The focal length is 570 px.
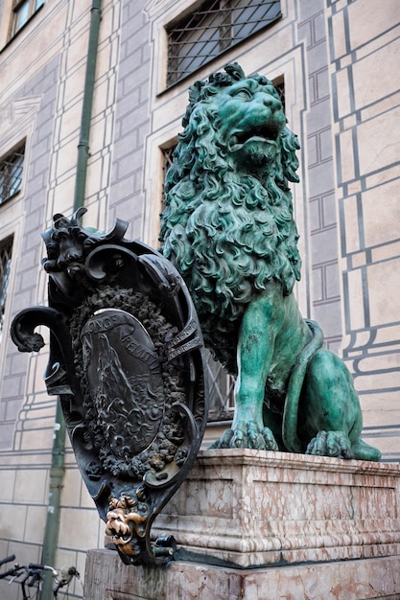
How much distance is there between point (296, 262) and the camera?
6.82ft

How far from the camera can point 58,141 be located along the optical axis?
7.55 metres

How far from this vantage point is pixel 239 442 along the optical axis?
167 cm

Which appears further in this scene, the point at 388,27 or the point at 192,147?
the point at 388,27

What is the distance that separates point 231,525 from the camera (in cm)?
151

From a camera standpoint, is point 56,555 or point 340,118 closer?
point 340,118

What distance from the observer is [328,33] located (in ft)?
14.9

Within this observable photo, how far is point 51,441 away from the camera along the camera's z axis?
235 inches

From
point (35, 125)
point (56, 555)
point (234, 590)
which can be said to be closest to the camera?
point (234, 590)

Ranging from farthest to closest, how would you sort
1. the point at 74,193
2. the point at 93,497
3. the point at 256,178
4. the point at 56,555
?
1. the point at 74,193
2. the point at 56,555
3. the point at 256,178
4. the point at 93,497

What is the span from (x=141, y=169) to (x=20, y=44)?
4.60 metres

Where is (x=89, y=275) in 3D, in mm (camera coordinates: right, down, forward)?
(-331, -73, 1723)

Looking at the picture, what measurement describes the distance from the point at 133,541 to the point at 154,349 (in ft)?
1.69

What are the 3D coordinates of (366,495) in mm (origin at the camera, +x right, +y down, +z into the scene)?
(582, 681, 2004)

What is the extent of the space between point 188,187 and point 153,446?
93 cm

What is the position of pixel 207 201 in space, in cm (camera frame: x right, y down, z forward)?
(3, -34, 196)

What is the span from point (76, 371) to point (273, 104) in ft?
3.71

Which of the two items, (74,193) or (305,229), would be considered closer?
(305,229)

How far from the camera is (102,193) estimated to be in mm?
6496

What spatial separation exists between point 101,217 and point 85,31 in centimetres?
296

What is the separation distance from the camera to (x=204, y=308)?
74.9 inches

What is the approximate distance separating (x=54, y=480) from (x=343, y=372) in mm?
4352

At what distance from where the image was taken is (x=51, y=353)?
1.94 meters
